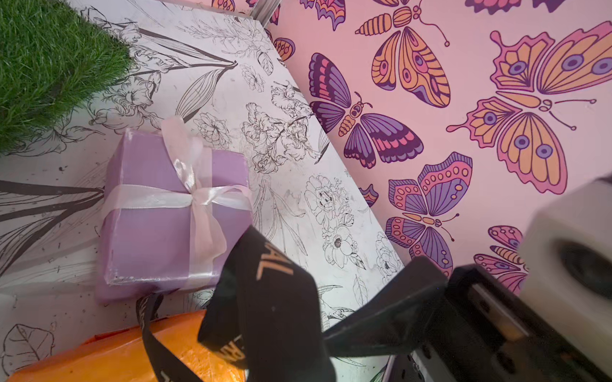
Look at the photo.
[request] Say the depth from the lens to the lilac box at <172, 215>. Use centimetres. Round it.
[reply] 20 cm.
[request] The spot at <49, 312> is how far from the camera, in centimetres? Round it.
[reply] 18 cm.
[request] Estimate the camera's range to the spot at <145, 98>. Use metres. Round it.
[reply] 0.31 m.
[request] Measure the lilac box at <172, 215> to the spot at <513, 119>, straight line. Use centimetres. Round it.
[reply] 55 cm.
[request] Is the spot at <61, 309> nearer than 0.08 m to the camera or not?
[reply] No.
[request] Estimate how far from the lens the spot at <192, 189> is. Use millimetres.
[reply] 220 mm.
